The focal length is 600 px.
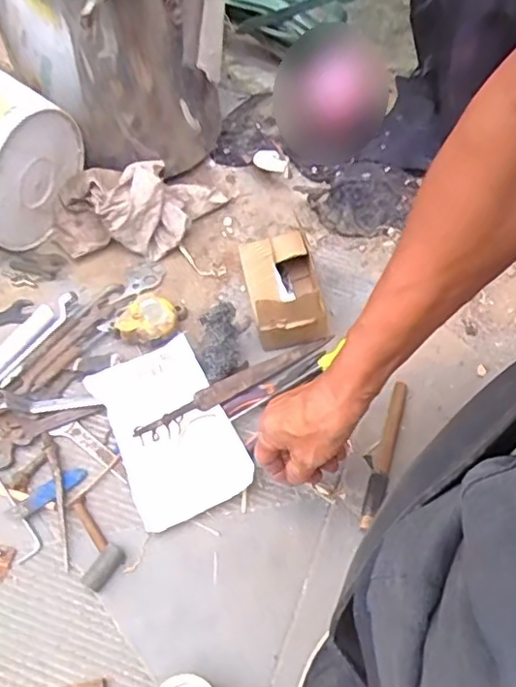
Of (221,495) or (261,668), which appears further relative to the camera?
(221,495)

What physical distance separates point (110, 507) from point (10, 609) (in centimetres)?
13.1

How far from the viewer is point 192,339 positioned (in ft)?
2.39

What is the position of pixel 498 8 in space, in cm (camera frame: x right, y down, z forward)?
(23.1, -31.7, 62.4)

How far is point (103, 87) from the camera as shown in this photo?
0.89 m

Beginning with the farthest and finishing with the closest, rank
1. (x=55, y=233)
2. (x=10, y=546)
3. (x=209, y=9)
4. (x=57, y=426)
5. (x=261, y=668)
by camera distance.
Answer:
1. (x=55, y=233)
2. (x=209, y=9)
3. (x=57, y=426)
4. (x=10, y=546)
5. (x=261, y=668)

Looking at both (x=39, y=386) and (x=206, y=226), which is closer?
(x=39, y=386)

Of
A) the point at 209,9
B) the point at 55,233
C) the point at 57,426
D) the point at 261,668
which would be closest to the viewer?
the point at 261,668

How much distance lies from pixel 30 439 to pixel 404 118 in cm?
69.7

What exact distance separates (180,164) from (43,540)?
53.8 centimetres

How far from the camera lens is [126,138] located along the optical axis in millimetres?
827

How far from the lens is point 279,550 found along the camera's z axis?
58.8cm

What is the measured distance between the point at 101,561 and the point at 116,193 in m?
0.43

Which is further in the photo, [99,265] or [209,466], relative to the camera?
[99,265]

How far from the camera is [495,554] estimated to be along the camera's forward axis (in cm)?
15.4

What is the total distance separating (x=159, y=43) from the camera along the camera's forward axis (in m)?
0.82

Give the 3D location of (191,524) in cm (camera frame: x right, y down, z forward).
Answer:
(-6.8, 18.6, 59.7)

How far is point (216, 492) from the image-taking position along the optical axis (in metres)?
0.59

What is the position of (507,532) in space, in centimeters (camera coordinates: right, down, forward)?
(6.9, 5.2, 15.9)

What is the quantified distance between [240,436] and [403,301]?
0.28m

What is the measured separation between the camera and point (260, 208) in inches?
33.69

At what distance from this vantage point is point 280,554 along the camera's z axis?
0.58m

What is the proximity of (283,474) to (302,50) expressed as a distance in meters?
0.56
